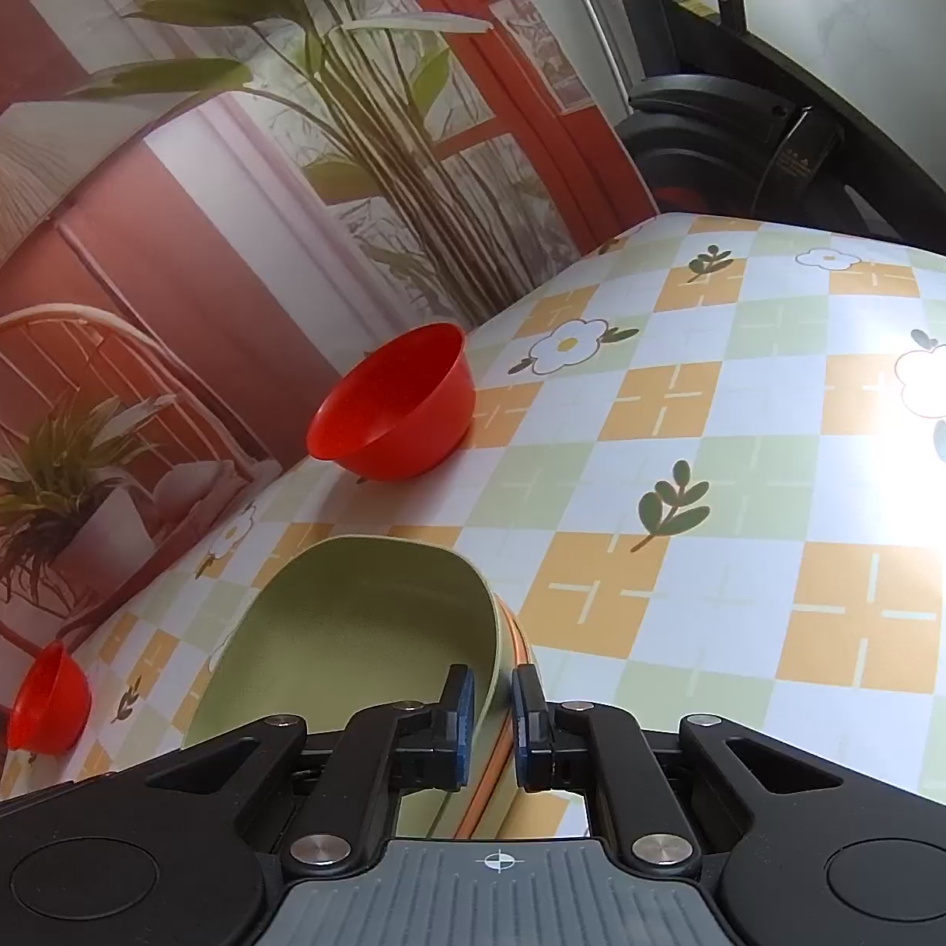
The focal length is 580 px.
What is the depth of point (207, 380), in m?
0.518
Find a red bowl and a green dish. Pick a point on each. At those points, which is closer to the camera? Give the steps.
Red bowl: pixel (392, 440), depth ≈ 30.4 cm
Green dish: pixel (365, 623), depth ≈ 21.2 cm
Depths: 21.2 < 30.4
Closer to the camera: green dish
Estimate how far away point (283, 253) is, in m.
0.478
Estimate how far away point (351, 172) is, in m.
0.457
